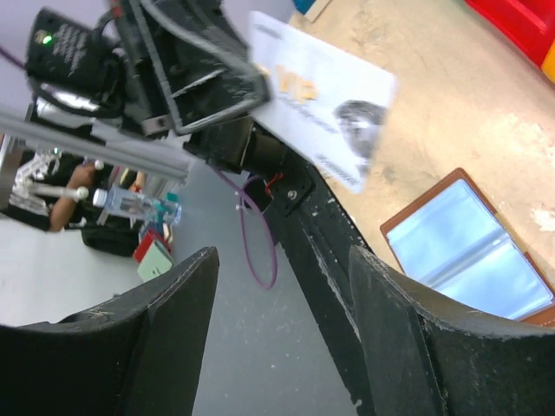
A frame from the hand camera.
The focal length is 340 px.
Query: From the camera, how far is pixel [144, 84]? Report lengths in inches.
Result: About 8.8 inches.
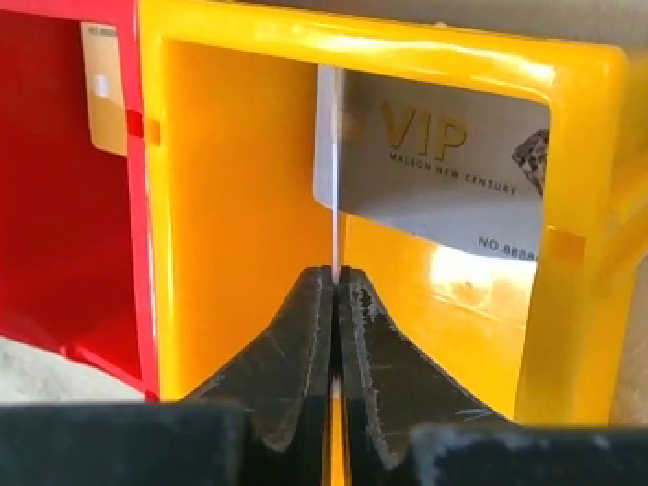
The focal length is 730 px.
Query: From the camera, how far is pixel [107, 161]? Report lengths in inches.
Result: About 12.2 inches.
